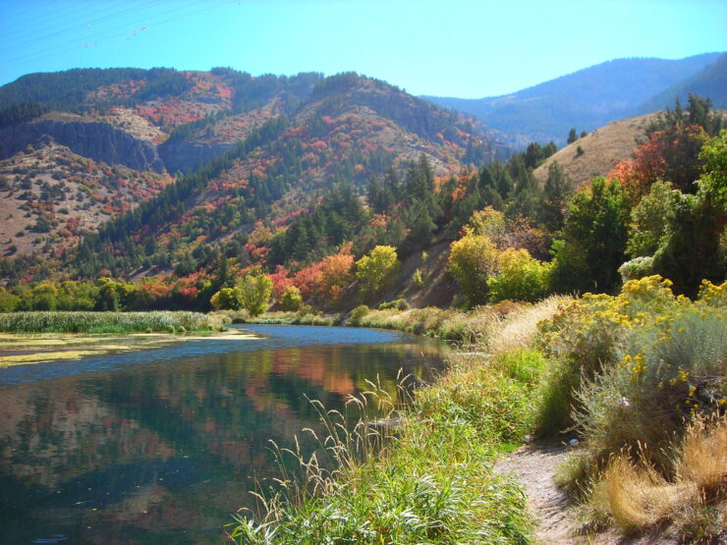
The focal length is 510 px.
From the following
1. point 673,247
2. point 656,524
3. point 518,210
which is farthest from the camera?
point 518,210

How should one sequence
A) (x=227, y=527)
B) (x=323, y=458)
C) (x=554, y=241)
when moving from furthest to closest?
(x=554, y=241), (x=323, y=458), (x=227, y=527)

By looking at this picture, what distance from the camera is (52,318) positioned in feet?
151

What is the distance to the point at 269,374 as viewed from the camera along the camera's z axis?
25.3m

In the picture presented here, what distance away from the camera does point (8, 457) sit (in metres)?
12.4

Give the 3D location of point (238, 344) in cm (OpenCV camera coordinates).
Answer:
(-1034, 592, 4222)

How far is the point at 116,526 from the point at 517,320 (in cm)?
1767

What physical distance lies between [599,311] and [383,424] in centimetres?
574

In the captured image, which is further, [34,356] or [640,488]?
[34,356]

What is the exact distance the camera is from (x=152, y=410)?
1734 centimetres

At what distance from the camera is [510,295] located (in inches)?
1764

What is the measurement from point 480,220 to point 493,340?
57.9 metres

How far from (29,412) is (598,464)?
16899 millimetres

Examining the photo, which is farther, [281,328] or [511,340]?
[281,328]

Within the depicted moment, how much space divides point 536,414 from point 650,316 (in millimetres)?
3595

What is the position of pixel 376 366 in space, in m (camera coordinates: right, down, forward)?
(0.71, 5.03, 27.25)

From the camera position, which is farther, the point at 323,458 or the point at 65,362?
the point at 65,362

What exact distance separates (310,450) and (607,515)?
27.1ft

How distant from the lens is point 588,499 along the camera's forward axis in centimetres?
684

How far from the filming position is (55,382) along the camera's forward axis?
21828 millimetres

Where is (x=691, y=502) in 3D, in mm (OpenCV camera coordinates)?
(3529, 2476, 5508)

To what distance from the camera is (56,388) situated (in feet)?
67.7

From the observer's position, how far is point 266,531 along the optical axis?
601 centimetres
